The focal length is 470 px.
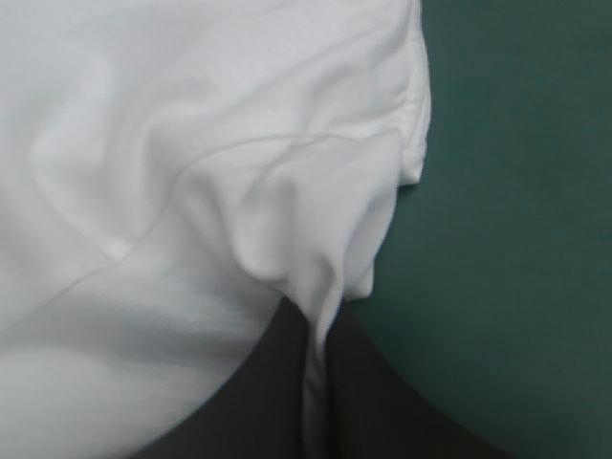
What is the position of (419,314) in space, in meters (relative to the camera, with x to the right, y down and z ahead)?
(0.032, 0.030, 0.133)

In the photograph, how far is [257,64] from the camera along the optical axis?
155 mm

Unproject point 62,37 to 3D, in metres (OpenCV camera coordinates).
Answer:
(-0.081, -0.057, 0.159)

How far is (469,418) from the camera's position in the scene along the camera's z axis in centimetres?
12.6

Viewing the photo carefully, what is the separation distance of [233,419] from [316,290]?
0.05 metres

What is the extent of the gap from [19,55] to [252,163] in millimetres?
87

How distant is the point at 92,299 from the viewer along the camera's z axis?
129mm

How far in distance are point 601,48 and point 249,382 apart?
145 mm

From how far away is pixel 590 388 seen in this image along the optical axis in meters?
0.12

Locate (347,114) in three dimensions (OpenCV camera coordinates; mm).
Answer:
(14, -29, 149)

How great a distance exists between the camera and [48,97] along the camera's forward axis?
15.2cm

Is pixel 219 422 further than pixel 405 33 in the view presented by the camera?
No

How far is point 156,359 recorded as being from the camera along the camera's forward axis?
127 mm

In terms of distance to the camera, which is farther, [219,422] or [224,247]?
[224,247]

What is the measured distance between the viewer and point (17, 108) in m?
0.15

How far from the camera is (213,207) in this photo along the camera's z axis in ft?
0.45

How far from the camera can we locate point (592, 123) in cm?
14.2

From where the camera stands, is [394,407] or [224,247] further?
[224,247]

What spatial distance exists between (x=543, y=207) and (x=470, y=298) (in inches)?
1.35

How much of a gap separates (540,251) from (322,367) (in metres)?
0.07

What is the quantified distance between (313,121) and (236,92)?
0.03 meters
